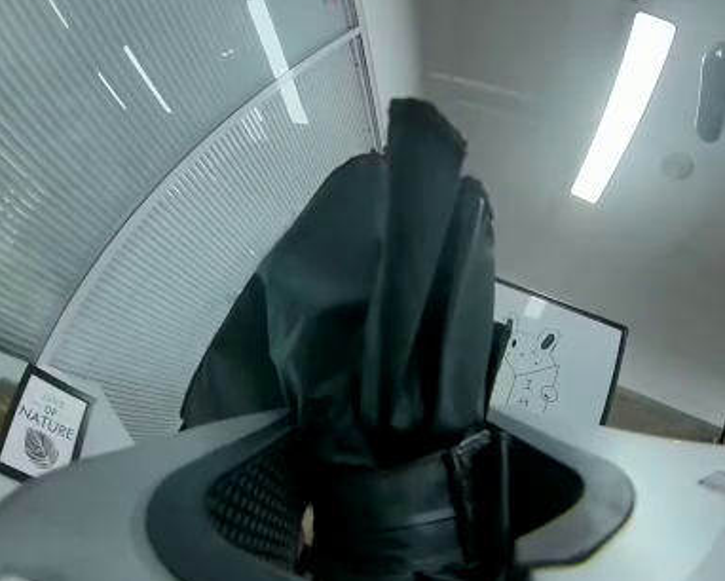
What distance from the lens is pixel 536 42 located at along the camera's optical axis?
1227 millimetres

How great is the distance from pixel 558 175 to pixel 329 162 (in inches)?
75.92

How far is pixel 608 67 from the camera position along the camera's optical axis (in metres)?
1.06

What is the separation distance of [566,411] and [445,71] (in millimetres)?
2259

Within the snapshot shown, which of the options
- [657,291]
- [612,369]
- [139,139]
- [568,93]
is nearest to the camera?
[139,139]

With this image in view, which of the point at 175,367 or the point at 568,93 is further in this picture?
the point at 568,93

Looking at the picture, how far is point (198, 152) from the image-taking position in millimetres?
778

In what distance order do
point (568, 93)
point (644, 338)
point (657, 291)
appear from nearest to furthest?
point (568, 93) → point (657, 291) → point (644, 338)

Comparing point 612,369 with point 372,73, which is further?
point 372,73

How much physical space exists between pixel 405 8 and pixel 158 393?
7.464ft

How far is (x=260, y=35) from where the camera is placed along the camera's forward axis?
71.9 centimetres

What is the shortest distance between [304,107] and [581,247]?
2766mm

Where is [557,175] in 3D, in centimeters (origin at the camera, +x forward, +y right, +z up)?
(196.2, 161.7, 95.2)

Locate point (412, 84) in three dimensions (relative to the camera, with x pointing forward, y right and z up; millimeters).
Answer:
(1639, 317, 1393)

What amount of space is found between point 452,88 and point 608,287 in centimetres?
249.9

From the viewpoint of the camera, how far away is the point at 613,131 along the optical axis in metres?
1.11

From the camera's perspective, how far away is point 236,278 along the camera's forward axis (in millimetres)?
1163

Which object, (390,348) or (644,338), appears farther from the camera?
(644,338)

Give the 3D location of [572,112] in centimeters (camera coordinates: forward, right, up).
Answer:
(147.6, 145.2, 123.7)

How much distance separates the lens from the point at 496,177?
2.33 metres

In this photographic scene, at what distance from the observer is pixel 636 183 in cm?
146.9

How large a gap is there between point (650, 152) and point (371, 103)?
6.152ft

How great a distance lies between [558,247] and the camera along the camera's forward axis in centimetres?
256.0
